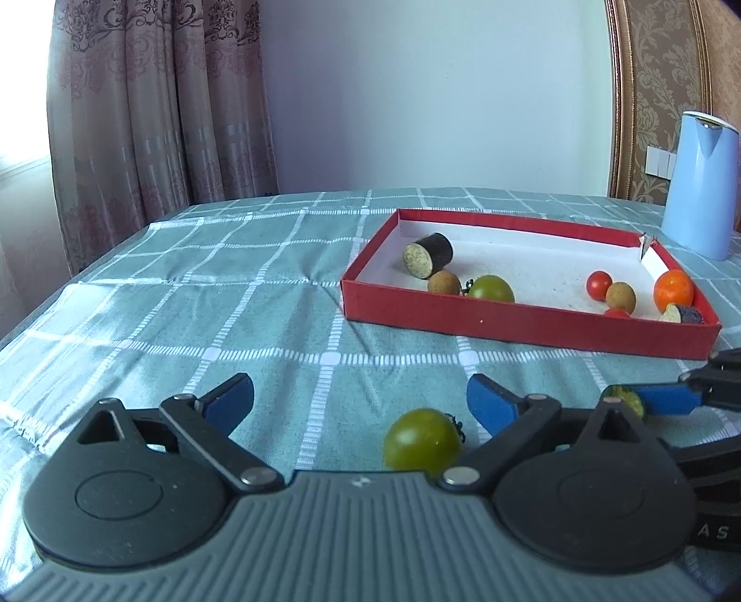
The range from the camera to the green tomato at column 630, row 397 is 13.5 cm.
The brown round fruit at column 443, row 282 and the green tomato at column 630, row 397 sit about 16.2 cm from each other.
